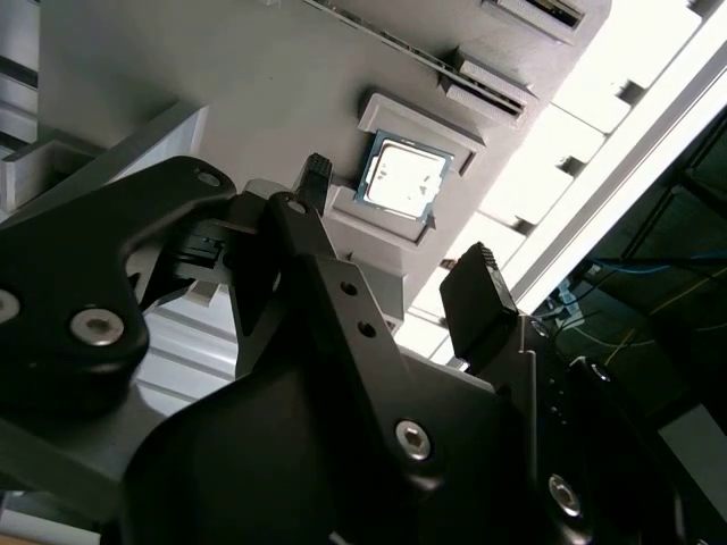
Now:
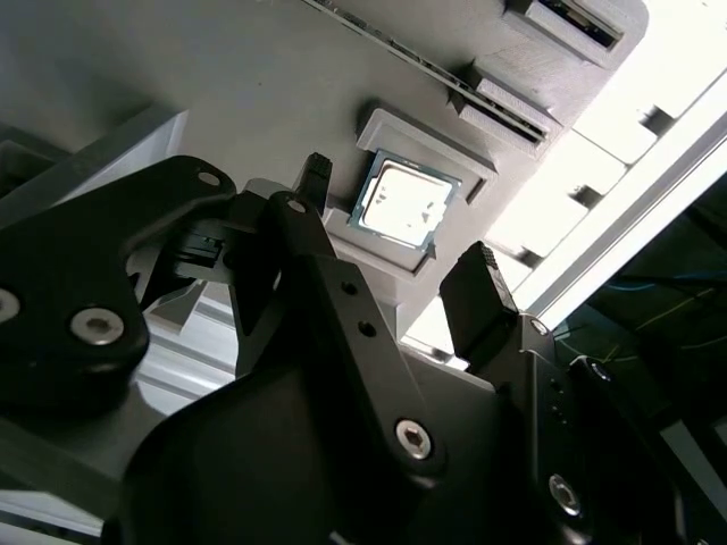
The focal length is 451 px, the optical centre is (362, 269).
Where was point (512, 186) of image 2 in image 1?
[501, 158]
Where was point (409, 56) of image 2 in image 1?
[399, 44]
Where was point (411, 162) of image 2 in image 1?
[408, 141]
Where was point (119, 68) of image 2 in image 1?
[148, 71]
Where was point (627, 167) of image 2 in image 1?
[606, 136]
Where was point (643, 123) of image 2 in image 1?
[618, 95]
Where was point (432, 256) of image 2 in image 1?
[431, 226]
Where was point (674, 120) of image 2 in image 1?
[644, 91]
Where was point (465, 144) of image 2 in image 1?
[455, 122]
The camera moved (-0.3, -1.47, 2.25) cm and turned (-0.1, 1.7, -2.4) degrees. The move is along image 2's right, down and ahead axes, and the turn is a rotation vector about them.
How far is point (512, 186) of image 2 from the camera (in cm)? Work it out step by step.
Match in image 1: (501, 158)
Lens distortion: small
Without the rotation = (501, 158) rotated by (0.1, -1.7, 2.4) degrees = (491, 164)
Parallax in y = 164 - 186 = -22 px
Pixels from centre = 164 - 269 = -105 px
Depth = (focal length * move down - pixels from centre * move ahead) / parallax = (451 * (-1.47) - (-105) * 2.25) / (-22) = (-662.97 - (-236.25)) / (-22) = -426.72 / (-22) = 19.4 cm
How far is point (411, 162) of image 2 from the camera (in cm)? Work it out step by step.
Match in image 1: (408, 141)
Lens distortion: small
Without the rotation = (408, 141) rotated by (0.1, -1.7, 2.4) degrees = (400, 142)
Parallax in y = 142 - 162 = -20 px
Pixels from centre = 142 - 269 = -127 px
Depth = (focal length * move down - pixels from centre * move ahead) / parallax = (451 * (-1.47) - (-127) * 2.25) / (-20) = (-662.97 - (-285.75)) / (-20) = -377.22 / (-20) = 18.9 cm
